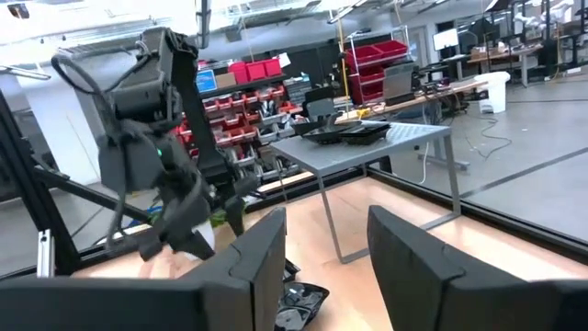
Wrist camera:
Q: which is nearer, pixel (60, 19) or pixel (244, 161)
A: pixel (244, 161)
Q: which is nearer, pixel (402, 236) or pixel (384, 171)
A: pixel (402, 236)
Q: which is nearer, pixel (111, 19) or pixel (385, 259)
A: pixel (385, 259)
Q: What distance is pixel (390, 107) from the camera at? [meters] Roughly is fine.
A: 2.4 meters
Q: Estimate the true distance between pixel (60, 19) and pixel (111, 19). [meters] Roughly is fine.
A: 0.5 meters
Q: Measure the straight-line distance from pixel (384, 171) to pixel (385, 259). [meters] Roughly is fine.
A: 0.7 meters
